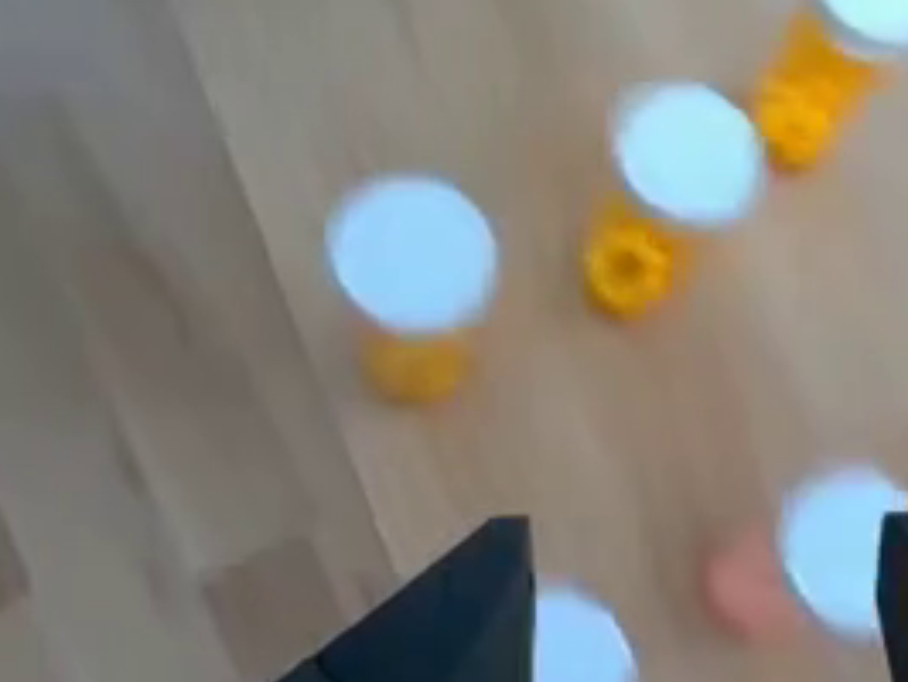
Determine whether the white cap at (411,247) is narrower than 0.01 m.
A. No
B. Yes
A.

